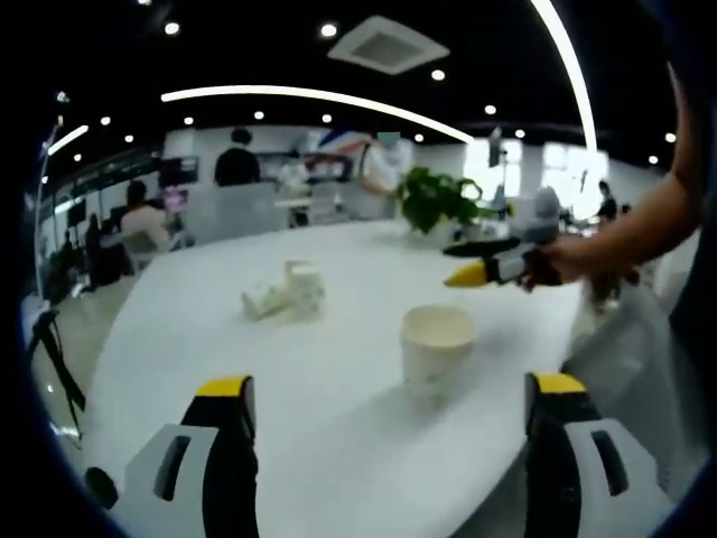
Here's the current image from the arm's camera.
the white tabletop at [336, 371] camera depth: 280 millimeters
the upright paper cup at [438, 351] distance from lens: 188 millimeters
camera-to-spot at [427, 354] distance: 193 millimeters
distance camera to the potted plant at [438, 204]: 799 millimeters
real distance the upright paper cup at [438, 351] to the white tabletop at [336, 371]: 151 millimeters
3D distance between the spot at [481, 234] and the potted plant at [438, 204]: 196 millimeters
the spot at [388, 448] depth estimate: 181 millimeters
